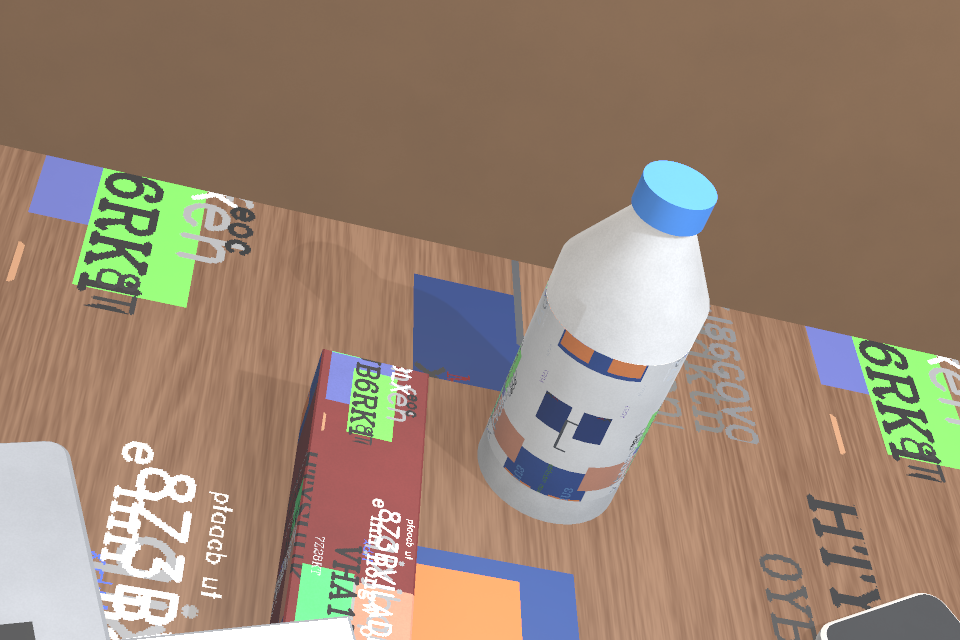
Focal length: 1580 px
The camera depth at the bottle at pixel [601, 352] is 61 centimetres.
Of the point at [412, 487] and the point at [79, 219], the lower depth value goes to the point at [412, 487].
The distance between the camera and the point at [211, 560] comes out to 60 centimetres.
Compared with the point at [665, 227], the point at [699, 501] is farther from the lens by 12 centimetres.
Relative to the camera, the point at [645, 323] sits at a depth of 60 centimetres.
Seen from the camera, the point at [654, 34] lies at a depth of 78 centimetres.
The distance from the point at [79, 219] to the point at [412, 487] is 23 centimetres.
